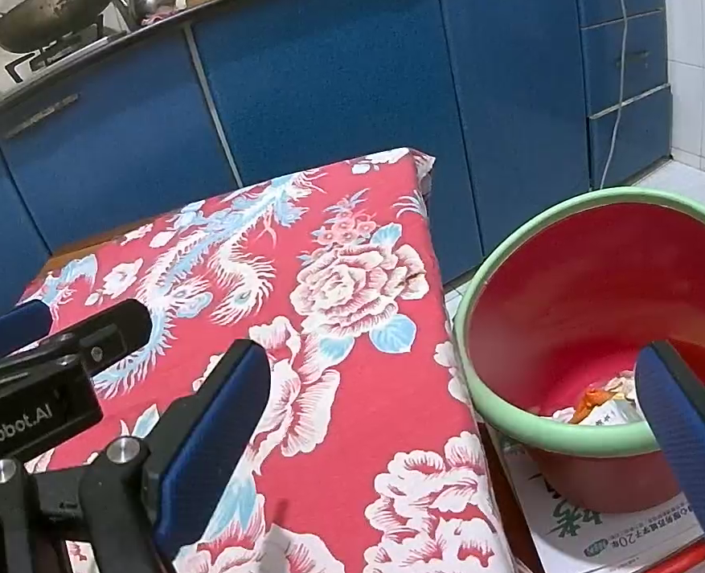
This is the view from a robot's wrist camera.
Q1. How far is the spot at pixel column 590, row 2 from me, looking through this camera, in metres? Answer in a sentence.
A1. The estimated depth of the spot at pixel column 590, row 2 from the camera is 0.935 m.

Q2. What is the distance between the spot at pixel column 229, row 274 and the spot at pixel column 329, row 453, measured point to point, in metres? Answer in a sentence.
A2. In the real scene, the spot at pixel column 229, row 274 and the spot at pixel column 329, row 453 are separated by 0.241 m, point to point.

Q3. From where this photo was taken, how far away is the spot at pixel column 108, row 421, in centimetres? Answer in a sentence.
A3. Seen from the camera, the spot at pixel column 108, row 421 lies at a depth of 35.9 cm.

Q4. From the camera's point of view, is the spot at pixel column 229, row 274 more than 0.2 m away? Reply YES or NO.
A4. YES

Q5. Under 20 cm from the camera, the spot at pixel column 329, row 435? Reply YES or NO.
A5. NO

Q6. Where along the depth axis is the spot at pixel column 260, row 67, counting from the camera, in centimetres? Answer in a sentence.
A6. From the lens, the spot at pixel column 260, row 67 is about 77.1 cm away.

